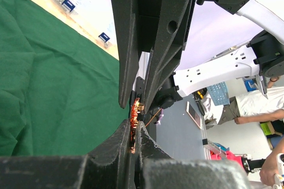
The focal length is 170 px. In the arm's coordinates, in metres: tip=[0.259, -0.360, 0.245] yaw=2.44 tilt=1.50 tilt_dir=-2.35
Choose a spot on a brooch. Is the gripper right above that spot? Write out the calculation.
Brooch: at (134, 114)
Where the gripper would land: (35, 166)
Offset right in the image ≈ -0.008 m, ignoring height (the point only appears right of the landing spot because of the viewpoint)
Offset up in the image ≈ 0.003 m
Image right, in the arm's axes = (cos(yaw), sin(yaw)) = (cos(2.44), sin(2.44)) = (-0.764, 0.645)
Image up, in the arm's axes = (-sin(yaw), cos(yaw)) = (-0.645, -0.764)
Move = offset right × image right + offset up × image up = -0.008 × (-0.764, 0.645) + 0.003 × (-0.645, -0.764) = (0.004, -0.007) m
Target = tip + move = (0.259, -0.360) + (0.004, -0.007) = (0.263, -0.367) m
Distance to move = √(0.004² + (-0.007)²) = 0.008 m
Lined up (within 0.02 m)? 0.008 < 0.02, so yes
